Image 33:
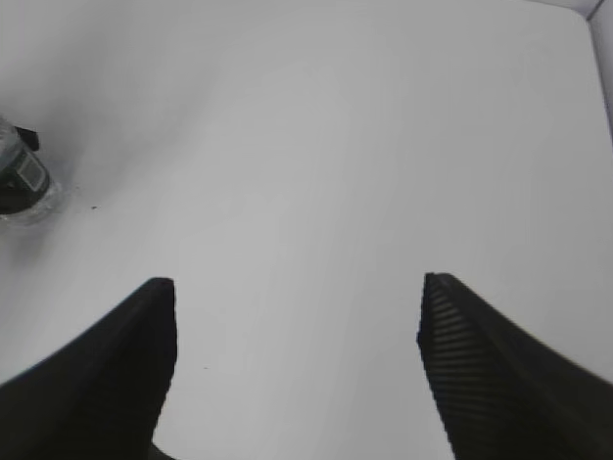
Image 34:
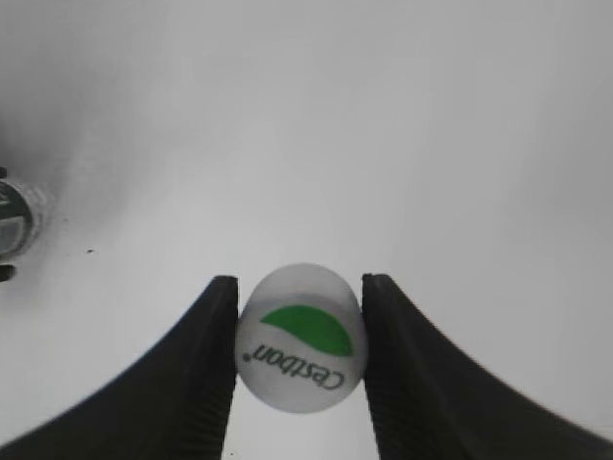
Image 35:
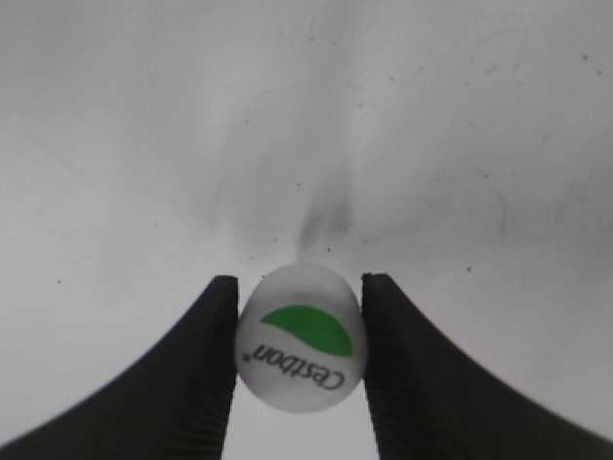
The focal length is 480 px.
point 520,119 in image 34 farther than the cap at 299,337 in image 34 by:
220 millimetres.
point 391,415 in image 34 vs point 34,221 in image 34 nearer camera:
Point 391,415 in image 34.
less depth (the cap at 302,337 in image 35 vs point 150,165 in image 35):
The cap at 302,337 in image 35.
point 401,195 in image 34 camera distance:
324 millimetres.
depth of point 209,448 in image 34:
91 millimetres.
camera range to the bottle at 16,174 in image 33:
379 millimetres.
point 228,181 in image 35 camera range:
124 millimetres.
